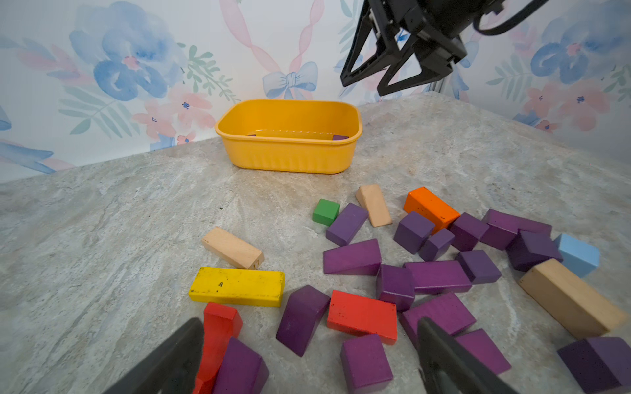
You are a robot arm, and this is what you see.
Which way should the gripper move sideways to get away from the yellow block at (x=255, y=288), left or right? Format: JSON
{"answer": "right"}
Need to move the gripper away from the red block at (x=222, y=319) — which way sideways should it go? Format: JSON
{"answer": "right"}
